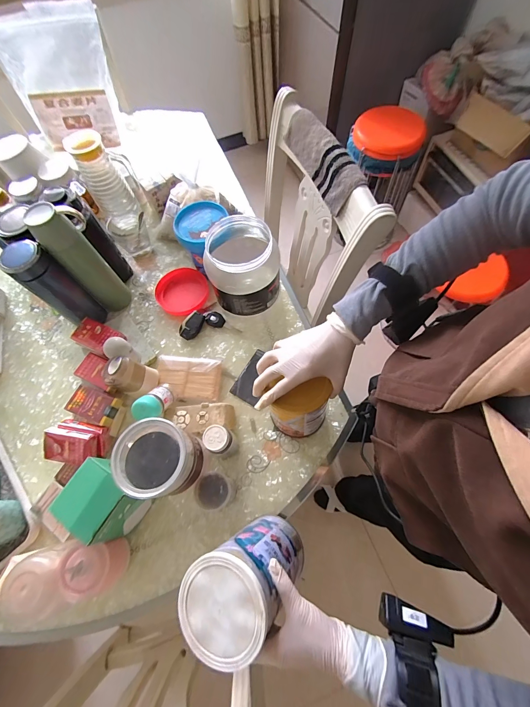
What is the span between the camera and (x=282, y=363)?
1.317 ft

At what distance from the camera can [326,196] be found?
607 millimetres

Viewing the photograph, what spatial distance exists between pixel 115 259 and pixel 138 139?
1.885 feet

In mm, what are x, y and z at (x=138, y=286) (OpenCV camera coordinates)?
(-298, -159, 710)

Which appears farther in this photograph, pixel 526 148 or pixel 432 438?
pixel 526 148

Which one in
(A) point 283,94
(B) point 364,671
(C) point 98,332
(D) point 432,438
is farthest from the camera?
(A) point 283,94

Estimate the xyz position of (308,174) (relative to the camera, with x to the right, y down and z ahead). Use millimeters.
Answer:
(93, -382, 643)

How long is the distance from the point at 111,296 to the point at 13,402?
290 millimetres

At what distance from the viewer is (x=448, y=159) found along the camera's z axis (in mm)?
1285

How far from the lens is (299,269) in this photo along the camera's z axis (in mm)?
886

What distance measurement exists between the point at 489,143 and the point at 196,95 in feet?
4.544

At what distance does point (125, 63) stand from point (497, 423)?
1878 mm

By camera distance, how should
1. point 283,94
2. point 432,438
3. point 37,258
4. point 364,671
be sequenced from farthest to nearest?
point 283,94, point 37,258, point 364,671, point 432,438

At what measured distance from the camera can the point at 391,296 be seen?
14.48 inches

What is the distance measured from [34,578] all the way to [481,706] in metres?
0.460

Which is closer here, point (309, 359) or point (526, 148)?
point (309, 359)

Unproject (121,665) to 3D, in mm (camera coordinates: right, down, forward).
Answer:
(-303, 660, 636)

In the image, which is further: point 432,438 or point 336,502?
point 336,502

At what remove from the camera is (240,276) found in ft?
1.678

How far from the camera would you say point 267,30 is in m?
1.447

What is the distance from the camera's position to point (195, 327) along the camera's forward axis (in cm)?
63.9

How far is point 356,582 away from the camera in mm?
1004

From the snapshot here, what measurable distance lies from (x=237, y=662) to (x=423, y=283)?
0.452 m
